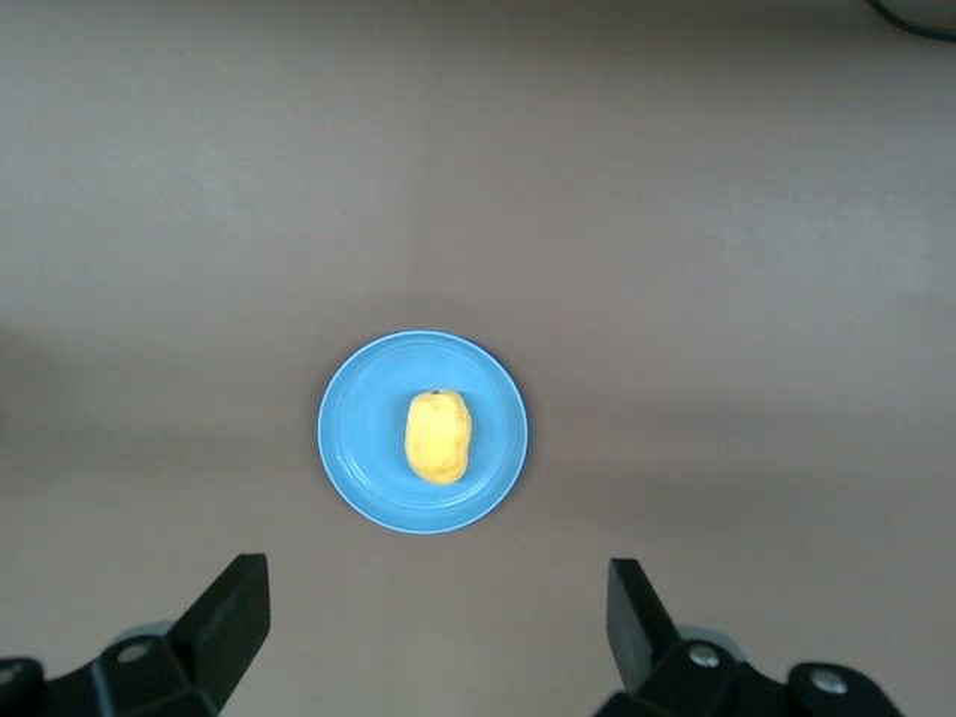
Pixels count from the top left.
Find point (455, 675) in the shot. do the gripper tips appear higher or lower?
higher
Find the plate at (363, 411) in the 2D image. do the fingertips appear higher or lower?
lower
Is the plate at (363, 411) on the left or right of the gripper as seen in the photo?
left
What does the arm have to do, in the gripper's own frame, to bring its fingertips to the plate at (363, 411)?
left 10.0cm, then down 3.5cm, then forward 39.6cm
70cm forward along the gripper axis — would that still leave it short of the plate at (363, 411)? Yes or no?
no
